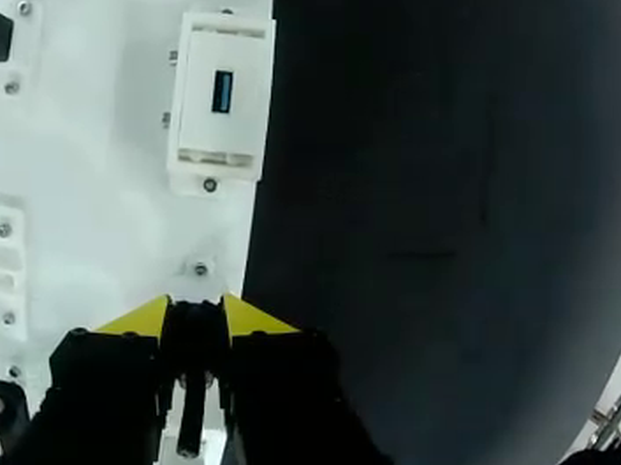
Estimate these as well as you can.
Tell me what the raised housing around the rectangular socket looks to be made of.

It looks like it's made of white plastic.

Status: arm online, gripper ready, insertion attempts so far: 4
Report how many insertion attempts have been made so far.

4 attempts

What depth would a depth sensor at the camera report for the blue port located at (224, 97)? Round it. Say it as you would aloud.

Four inches.

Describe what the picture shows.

A black gripper with yellow tips reaches in from the bottom over a white board with screws and a mounted blue USB-style port, with a dark surface filling most of the right side.

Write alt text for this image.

A black and yellow gripper over a white panel with a blue USB-style port, beside a dark surface.

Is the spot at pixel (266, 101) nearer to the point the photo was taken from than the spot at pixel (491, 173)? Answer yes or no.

Yes.

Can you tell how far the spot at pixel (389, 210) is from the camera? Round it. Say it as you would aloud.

Six inches.

